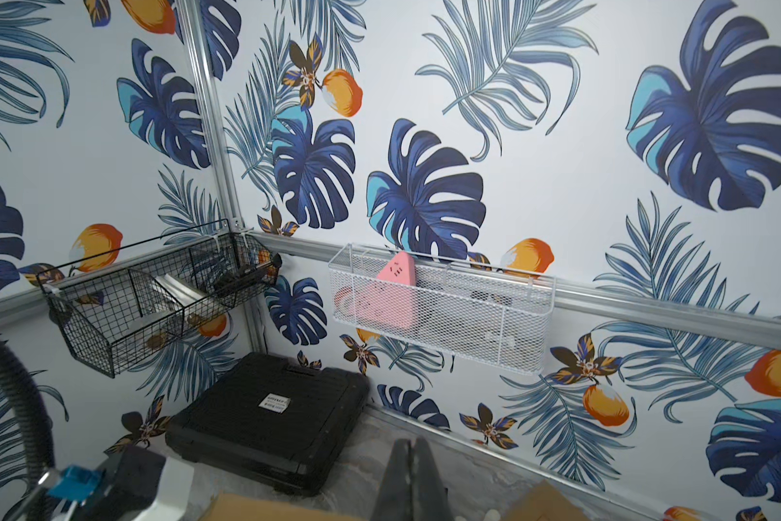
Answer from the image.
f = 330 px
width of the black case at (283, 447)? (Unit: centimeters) approx. 36.1 centimeters
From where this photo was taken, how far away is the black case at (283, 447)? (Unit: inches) approx. 25.7 inches
